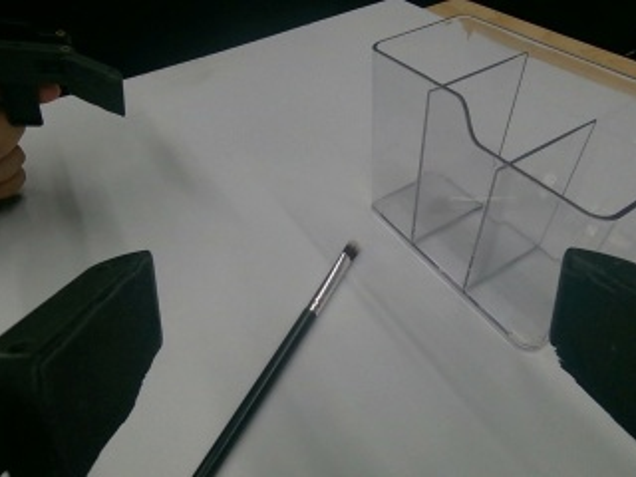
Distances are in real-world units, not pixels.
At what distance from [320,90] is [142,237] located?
204 mm

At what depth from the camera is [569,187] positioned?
20.3 cm

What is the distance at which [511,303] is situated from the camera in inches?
7.71

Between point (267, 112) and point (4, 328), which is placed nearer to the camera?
point (4, 328)

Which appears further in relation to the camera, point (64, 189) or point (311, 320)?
point (64, 189)

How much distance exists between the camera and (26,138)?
359 mm

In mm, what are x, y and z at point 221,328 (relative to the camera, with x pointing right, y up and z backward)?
(-50, -47, -223)

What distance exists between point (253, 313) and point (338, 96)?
223 millimetres

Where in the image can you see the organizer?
(533,169)

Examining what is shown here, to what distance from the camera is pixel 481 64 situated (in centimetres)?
22.0

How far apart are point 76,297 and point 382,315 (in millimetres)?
174

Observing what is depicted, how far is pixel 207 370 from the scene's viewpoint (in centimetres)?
20.7

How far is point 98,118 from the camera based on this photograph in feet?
1.22

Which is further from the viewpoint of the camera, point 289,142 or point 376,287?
point 289,142

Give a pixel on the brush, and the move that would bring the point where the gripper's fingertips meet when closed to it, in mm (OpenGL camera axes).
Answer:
[295,344], offset (-20, -45, -98)

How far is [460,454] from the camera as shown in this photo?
174 mm

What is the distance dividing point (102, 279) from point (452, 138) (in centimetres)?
15.0

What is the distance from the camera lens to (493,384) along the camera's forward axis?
19.2 centimetres

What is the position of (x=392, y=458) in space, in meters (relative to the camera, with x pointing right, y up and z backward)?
(0.030, -0.089, -0.174)
